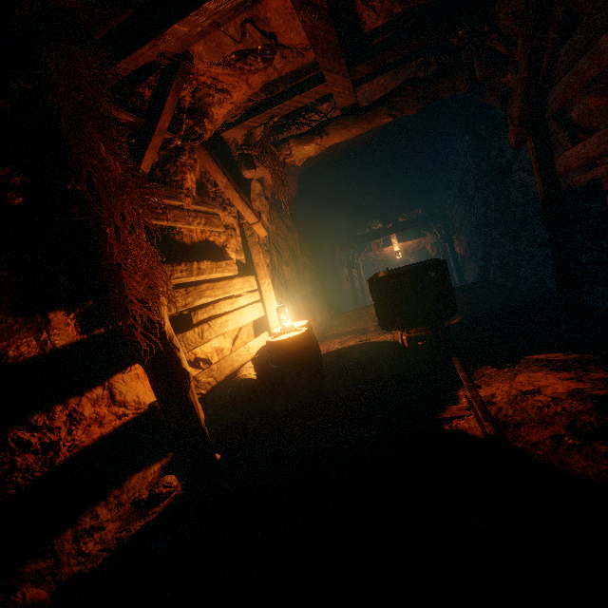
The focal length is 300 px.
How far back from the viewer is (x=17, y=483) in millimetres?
2162

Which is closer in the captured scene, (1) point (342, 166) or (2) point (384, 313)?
(2) point (384, 313)

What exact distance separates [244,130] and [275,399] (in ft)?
13.2

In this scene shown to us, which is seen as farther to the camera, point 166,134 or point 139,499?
point 166,134

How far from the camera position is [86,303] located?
2.91m

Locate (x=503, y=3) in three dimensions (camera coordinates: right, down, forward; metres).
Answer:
(2.22, -3.33, 3.37)

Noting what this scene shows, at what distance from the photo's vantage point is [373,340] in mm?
6293

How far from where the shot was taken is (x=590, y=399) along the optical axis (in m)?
2.48

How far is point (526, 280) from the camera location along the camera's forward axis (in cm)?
663

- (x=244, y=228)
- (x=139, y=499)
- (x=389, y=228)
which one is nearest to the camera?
(x=139, y=499)

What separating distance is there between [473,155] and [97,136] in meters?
9.21

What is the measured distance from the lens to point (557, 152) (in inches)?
172

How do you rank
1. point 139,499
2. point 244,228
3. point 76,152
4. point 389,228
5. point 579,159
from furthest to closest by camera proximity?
point 389,228
point 244,228
point 579,159
point 139,499
point 76,152

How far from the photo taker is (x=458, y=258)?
12.4 m

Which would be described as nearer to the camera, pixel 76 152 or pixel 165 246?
pixel 76 152

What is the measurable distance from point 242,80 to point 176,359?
3.34 m

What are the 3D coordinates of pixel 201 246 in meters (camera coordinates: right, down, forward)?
(-1.49, -0.84, 4.43)

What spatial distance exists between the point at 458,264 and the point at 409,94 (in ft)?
29.9

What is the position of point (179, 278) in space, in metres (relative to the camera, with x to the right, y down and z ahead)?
(-1.48, -0.30, 3.59)

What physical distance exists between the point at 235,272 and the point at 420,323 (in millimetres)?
2849

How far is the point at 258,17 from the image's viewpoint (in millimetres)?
3098

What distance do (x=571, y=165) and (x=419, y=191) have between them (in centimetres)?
889

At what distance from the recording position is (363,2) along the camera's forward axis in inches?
126
